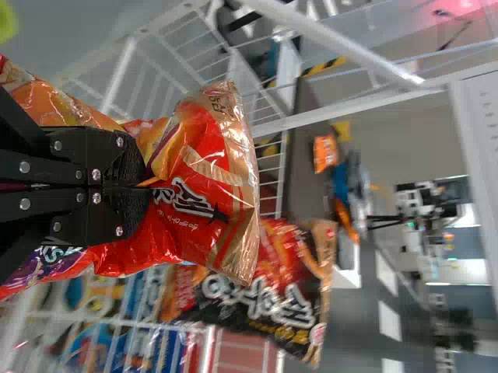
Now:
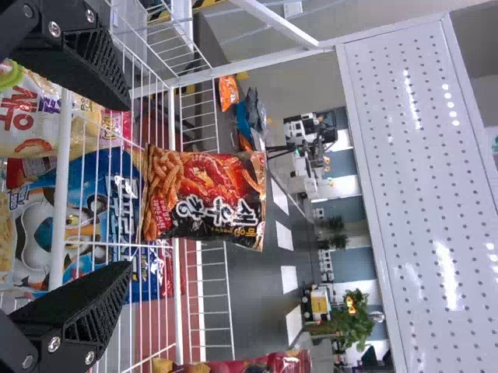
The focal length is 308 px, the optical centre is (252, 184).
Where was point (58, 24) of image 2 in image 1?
on the gripper
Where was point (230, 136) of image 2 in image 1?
[323, 200]
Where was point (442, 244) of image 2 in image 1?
out of view
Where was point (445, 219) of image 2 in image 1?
out of view
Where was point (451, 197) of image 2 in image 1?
out of view
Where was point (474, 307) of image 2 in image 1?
out of view
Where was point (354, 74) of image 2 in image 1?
[479, 118]
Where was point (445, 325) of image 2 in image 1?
out of view
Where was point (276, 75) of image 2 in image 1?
[383, 138]
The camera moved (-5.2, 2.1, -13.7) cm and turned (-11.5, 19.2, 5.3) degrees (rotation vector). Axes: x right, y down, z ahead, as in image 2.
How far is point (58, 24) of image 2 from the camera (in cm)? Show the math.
Same point in image 1: it moves with the camera, so can't triangulate
Depth by eye ≈ 9.9 cm
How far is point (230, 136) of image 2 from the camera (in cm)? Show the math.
Same point in image 1: (323, 200)
Lens distortion: small
With the camera's turn undone = (323, 200) rotated by (11.5, -19.2, -5.3) degrees = (217, 136)
Disparity in x = 217 - 230 = -13 px
Pixels from centre = 217 - 252 = -35 px
Depth = (focal length · move right - pixels from centre · move ahead) / disparity = (308 · (-5.2) - (-35) · (-13.7)) / (-13) = (-1601.6 - 479.5) / (-13) = -2081.1 / (-13) = 160.1 cm
